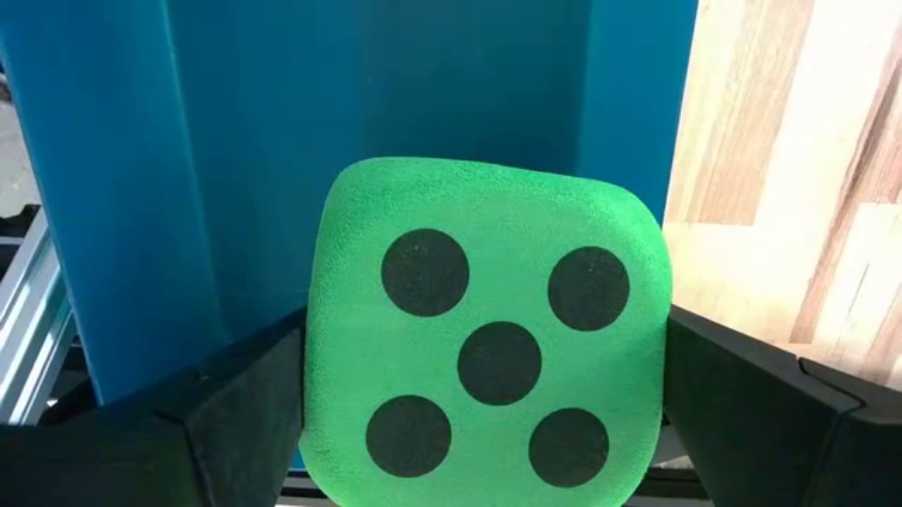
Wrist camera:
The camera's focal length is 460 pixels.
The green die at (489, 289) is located 0.8 in from the end effector's fingertips.
